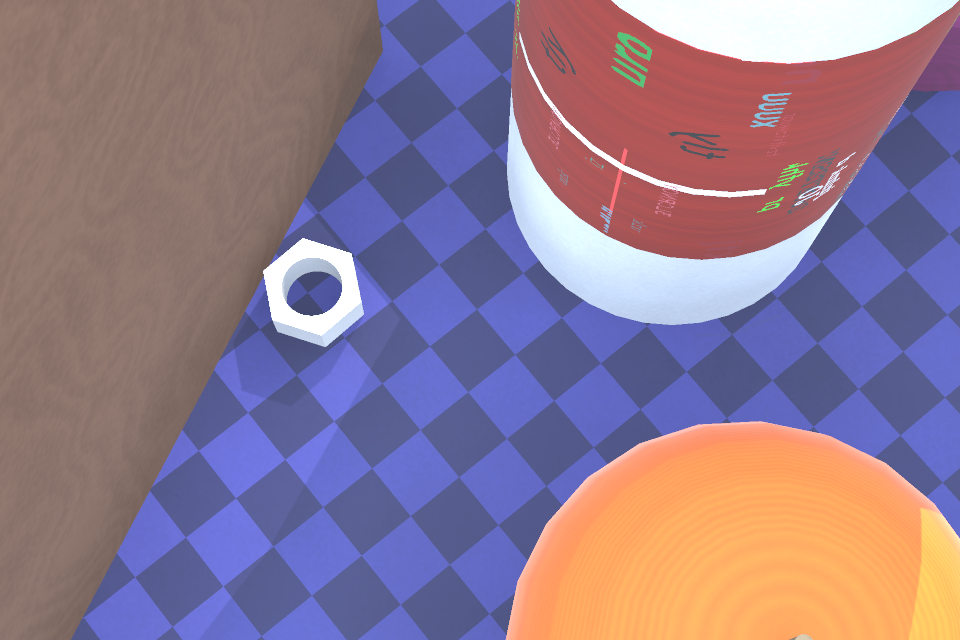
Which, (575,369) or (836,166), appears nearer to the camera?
(836,166)

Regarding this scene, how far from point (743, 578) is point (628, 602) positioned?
0.02 meters

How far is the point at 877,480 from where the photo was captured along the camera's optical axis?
235 mm

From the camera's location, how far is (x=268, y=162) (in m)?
0.27

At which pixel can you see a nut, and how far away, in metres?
(303,264), 0.297 metres

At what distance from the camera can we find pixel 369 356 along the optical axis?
0.979 feet

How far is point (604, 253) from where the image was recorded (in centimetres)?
27.1

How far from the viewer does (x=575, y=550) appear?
0.23 metres

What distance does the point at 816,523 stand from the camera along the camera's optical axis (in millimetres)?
225

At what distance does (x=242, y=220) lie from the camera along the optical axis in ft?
0.90

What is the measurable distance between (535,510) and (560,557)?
54 mm

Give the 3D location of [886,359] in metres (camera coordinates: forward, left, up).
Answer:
(0.298, -0.074, -0.007)

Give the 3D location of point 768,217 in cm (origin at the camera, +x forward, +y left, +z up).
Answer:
(24.5, -4.3, 1.5)

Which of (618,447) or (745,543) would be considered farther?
(618,447)

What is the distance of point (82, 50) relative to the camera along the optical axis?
0.18 meters

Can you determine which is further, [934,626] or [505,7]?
[505,7]

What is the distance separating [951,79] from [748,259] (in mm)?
67

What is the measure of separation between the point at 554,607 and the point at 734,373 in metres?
0.08
